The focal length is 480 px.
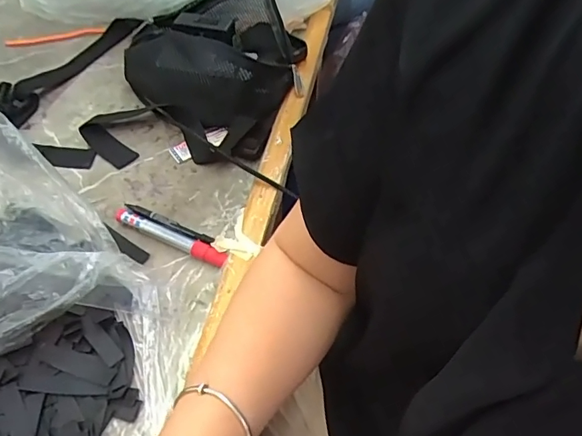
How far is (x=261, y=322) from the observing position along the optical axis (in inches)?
13.56

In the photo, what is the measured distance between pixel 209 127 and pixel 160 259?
0.636 ft

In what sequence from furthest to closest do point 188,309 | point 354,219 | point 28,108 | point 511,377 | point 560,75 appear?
point 28,108, point 188,309, point 354,219, point 511,377, point 560,75

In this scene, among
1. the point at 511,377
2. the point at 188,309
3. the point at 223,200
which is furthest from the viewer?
the point at 223,200

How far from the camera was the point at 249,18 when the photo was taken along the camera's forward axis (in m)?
0.700

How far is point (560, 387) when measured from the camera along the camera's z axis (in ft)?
0.668

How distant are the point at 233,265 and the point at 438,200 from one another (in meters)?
0.277

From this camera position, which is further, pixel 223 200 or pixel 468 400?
pixel 223 200

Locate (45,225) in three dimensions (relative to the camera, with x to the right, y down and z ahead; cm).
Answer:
(-24.9, 0.7, 48.6)

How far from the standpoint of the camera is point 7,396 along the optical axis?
0.394 metres

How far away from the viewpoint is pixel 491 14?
20.1 cm

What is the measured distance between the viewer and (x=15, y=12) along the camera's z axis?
0.793m

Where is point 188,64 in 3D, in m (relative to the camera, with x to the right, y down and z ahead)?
(-0.129, -0.194, 0.605)

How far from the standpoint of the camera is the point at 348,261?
0.346m

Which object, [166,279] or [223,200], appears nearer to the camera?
[166,279]

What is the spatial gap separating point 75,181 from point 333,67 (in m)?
0.655

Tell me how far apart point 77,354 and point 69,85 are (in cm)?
39.5

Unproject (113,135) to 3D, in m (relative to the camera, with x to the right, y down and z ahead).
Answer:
(-0.223, -0.103, 0.602)

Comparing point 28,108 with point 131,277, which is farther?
point 28,108

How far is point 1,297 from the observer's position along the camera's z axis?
43.0 centimetres

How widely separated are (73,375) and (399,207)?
325 millimetres

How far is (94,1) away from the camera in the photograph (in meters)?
0.683

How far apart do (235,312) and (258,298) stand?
20 mm
